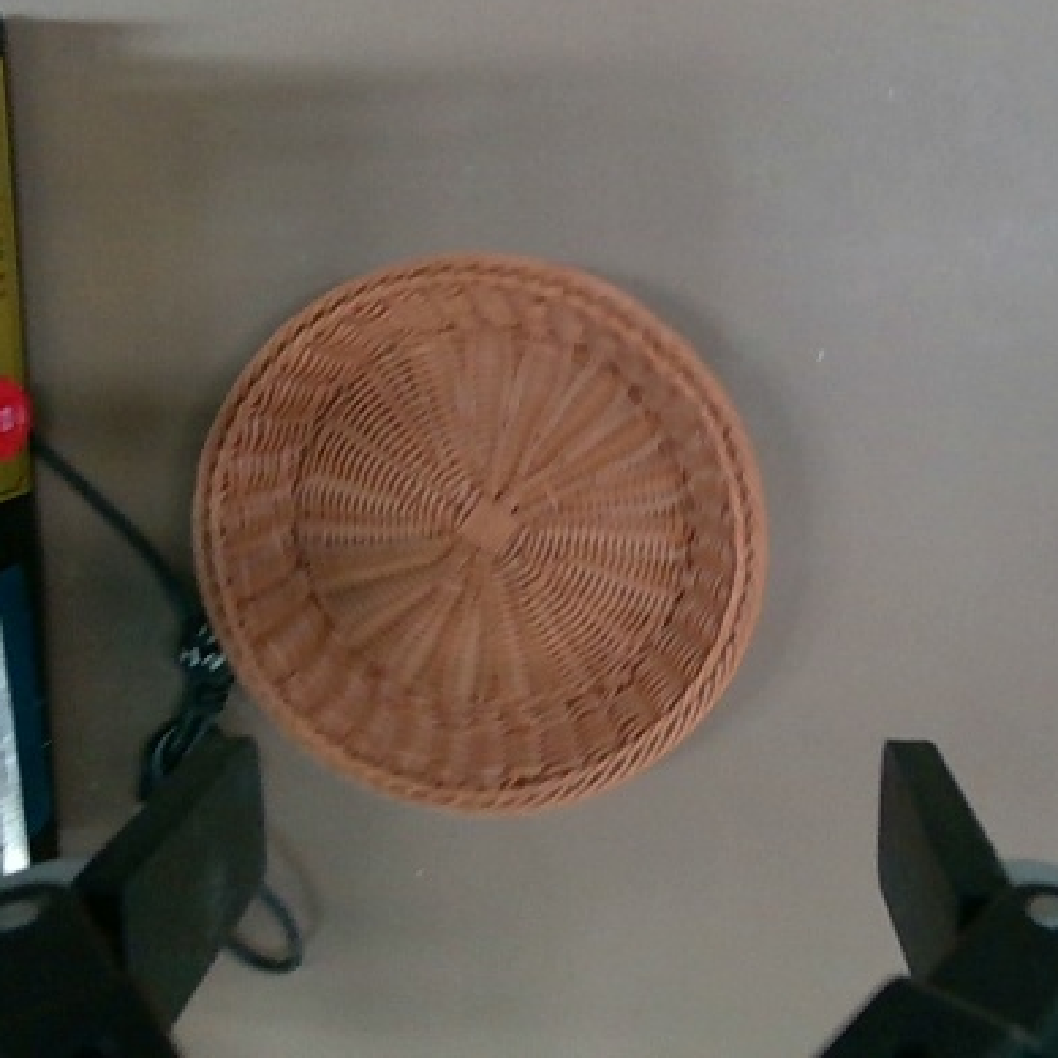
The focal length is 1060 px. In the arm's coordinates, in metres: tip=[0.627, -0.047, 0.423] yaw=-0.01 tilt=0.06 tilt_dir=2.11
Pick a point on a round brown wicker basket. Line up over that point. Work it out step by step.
Round brown wicker basket: pixel (482, 501)
Spot straight below the gripper: (653, 429)
Gap right in the image ≈ -0.093 m
Gap up in the image ≈ -0.040 m
Image right, in the arm's axes = (cos(yaw), sin(yaw)) = (cos(-0.01), sin(-0.01)) = (1.000, -0.010)
Image up, in the arm's axes = (-sin(yaw), cos(yaw)) = (0.010, 1.000)
Move = gap right × image right + gap up × image up = -0.093 × (1.000, -0.010) + (-0.040) × (0.010, 1.000) = (-0.093, -0.039) m
Target = tip + move = (0.627, -0.047) + (-0.093, -0.039) = (0.534, -0.086) m
Length of the move = √((-0.093)² + (-0.039)²) = 0.101 m
Lined up before moving (within 0.02 m)? 0.101 ≥ 0.02, so no
